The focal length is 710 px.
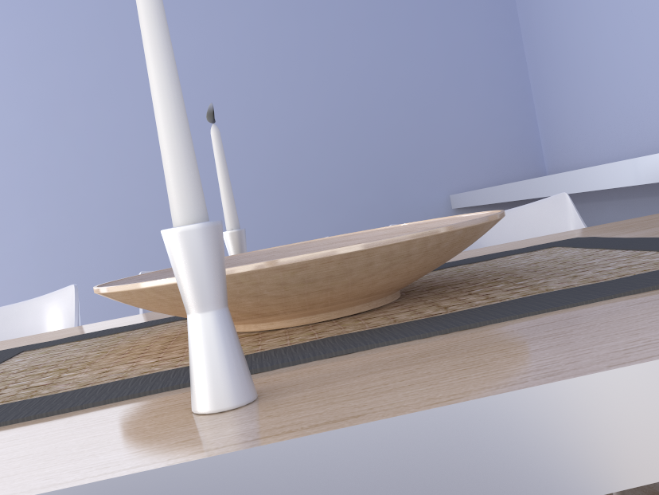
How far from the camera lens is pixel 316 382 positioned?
0.50 m

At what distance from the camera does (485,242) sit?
1698mm

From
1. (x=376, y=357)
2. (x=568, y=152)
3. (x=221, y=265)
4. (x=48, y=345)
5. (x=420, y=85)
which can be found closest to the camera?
(x=221, y=265)

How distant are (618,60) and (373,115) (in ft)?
3.47

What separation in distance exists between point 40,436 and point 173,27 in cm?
278

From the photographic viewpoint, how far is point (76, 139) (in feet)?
9.78

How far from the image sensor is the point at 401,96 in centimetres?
311

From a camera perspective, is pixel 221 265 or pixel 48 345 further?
pixel 48 345

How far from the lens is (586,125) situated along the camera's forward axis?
274 centimetres

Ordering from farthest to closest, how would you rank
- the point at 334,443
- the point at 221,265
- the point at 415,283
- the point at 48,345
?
the point at 48,345 > the point at 415,283 > the point at 221,265 > the point at 334,443

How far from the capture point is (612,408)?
392 mm

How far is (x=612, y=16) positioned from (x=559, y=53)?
434 millimetres

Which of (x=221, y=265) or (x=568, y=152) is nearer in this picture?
(x=221, y=265)

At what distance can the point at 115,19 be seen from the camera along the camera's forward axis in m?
2.99

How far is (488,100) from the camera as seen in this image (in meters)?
3.15

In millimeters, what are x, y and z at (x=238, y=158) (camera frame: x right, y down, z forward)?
(-394, -386, 3048)

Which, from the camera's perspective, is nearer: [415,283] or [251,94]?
[415,283]

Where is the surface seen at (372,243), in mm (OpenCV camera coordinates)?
(38, -4, 633)

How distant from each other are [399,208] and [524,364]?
8.87 feet

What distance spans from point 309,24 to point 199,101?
1.93 feet

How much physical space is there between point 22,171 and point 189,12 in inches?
38.3

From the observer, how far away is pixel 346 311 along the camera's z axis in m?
0.77

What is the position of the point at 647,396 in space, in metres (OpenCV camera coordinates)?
(0.18, 0.08, 0.39)
